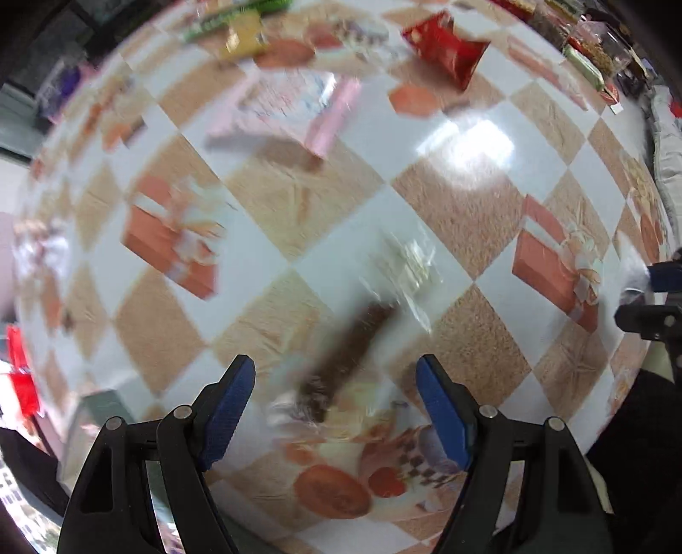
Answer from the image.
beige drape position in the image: no beige drape in this image
pixel of the dark brown snack bar: (353, 345)
pixel of the pink packet: (294, 111)
the spot at pixel (511, 235) depth value (centimeters): 11.4
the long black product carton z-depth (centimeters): not in this picture
point-to-point distance the spot at pixel (162, 334)–the spot at pixel (275, 228) (centimeters): 8.8
